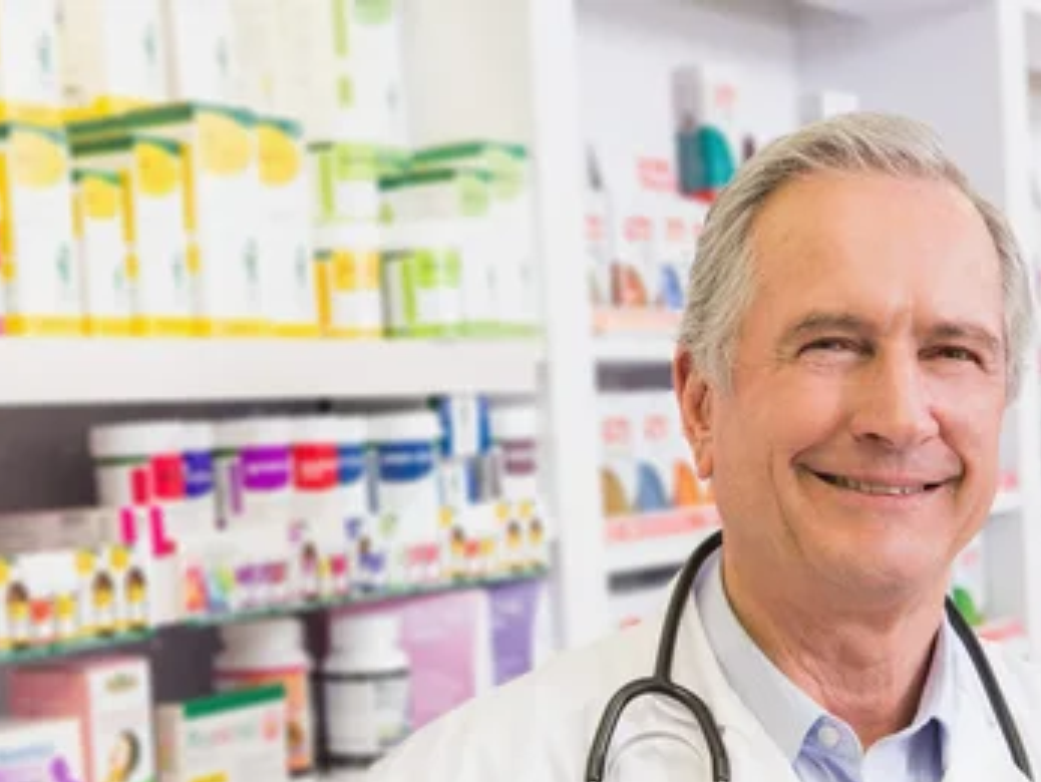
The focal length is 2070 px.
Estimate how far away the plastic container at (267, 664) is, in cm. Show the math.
Opposite edges: (286, 616), (295, 776)
Real span ≈ 20.3 cm
Apparent span = √((295 - 286)² + (776 - 616)²) = 160 px
Distance from the camera = focal length × real span / apparent span = 2070 × 20.3 / 160 = 262.6 cm
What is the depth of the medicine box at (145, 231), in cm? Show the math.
Opposite edges: (126, 131), (146, 333)
Real span ≈ 23.0 cm
Apparent span = √((146 - 126)² + (333 - 131)²) = 203 px
Distance from the camera = focal length × real span / apparent span = 2070 × 23.0 / 203 = 234.5 cm
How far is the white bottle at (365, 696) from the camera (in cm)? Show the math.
Opposite edges: (360, 613), (368, 763)
Real span ≈ 19.3 cm
Apparent span = √((368 - 360)² + (763 - 613)²) = 150 px
Distance from the camera = focal length × real span / apparent span = 2070 × 19.3 / 150 = 266.3 cm
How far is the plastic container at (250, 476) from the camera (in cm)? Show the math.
Opposite edges: (253, 417), (258, 531)
Real span ≈ 13.7 cm
Apparent span = √((258 - 253)² + (531 - 417)²) = 114 px
Distance from the camera = focal length × real span / apparent span = 2070 × 13.7 / 114 = 248.8 cm
